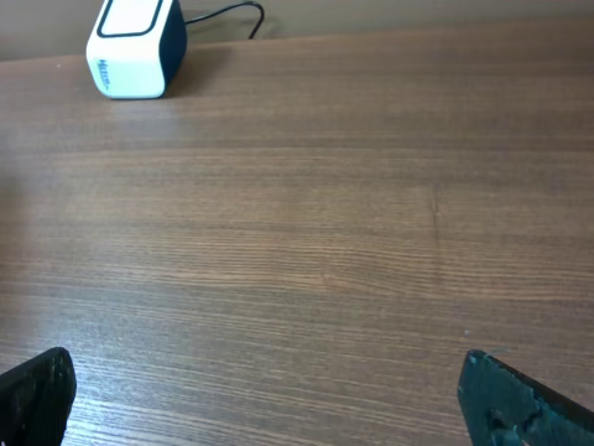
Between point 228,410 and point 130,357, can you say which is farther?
point 130,357

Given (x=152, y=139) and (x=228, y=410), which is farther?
(x=152, y=139)

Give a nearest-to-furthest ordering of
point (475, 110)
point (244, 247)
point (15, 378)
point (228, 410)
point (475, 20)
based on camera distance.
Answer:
point (15, 378), point (228, 410), point (244, 247), point (475, 110), point (475, 20)

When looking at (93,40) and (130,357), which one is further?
(93,40)

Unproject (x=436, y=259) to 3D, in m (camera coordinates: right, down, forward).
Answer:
(0.093, 0.025, 0.276)

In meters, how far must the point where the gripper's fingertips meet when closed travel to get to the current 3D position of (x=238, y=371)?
0.15

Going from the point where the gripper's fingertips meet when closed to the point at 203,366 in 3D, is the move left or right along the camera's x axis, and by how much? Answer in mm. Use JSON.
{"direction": "left", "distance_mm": 49}

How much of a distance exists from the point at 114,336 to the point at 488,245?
0.26m

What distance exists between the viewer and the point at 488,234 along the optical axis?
287mm

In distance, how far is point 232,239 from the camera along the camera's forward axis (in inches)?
11.88

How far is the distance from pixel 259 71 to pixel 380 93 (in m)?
0.15

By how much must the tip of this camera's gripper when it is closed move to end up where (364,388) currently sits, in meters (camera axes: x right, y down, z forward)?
(0.044, 0.056, 0.129)

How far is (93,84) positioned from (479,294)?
19.34 inches

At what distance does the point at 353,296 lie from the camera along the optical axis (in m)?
0.26

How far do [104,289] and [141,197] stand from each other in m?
0.09

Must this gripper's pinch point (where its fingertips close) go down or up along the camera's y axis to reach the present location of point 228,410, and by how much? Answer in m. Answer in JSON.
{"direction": "down", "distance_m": 0.069}

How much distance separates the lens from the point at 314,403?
22.0 cm

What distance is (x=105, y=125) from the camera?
1.395 feet

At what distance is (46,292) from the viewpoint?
281 millimetres

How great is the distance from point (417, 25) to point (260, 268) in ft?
1.33

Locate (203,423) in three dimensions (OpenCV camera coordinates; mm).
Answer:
(-51, 110, 216)

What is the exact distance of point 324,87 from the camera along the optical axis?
43.4cm

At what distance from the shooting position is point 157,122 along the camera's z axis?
42.0 cm

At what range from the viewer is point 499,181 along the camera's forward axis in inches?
12.62

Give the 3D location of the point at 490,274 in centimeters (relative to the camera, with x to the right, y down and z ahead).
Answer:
(12.3, 3.3, 26.6)

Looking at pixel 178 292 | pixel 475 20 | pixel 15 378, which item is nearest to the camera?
pixel 15 378

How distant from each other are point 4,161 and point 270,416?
0.39m
